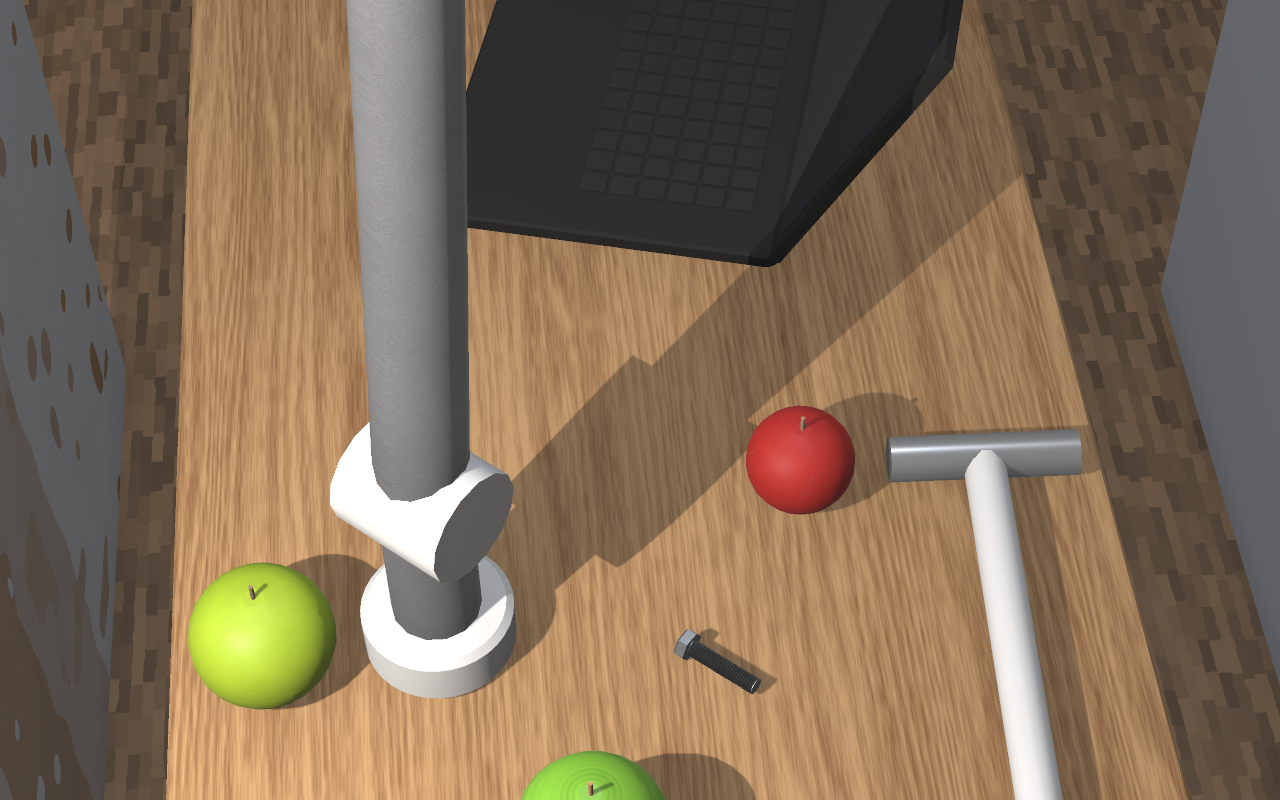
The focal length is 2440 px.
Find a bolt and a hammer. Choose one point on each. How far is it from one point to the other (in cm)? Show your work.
Bolt: pixel (715, 661), depth ≈ 133.6 cm
Hammer: pixel (1002, 571), depth ≈ 135.4 cm
Gap across the image ≈ 16.7 cm
Depth gap = 135.4 − 133.6 = 1.8 cm
Total distance = √(gap across the image² + depth gap²) = √(16.7² + 1.8²) = 16.8 cm
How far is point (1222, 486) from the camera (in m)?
2.25
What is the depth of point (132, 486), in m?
2.28
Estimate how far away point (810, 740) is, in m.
1.32
